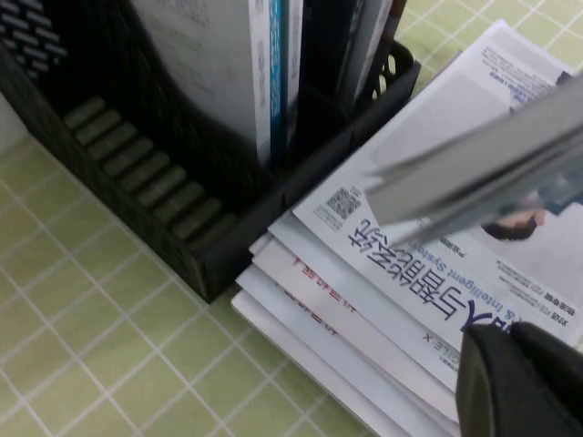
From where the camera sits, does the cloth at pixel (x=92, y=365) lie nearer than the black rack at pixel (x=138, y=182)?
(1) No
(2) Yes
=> (2) Yes
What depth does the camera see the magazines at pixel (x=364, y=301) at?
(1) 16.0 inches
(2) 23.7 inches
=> (1) 16.0 inches
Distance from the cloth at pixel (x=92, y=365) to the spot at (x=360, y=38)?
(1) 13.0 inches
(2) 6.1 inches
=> (1) 13.0 inches
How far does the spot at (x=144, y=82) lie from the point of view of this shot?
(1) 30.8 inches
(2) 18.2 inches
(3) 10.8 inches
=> (2) 18.2 inches
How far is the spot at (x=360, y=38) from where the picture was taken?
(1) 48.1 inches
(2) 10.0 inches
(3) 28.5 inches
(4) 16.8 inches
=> (4) 16.8 inches
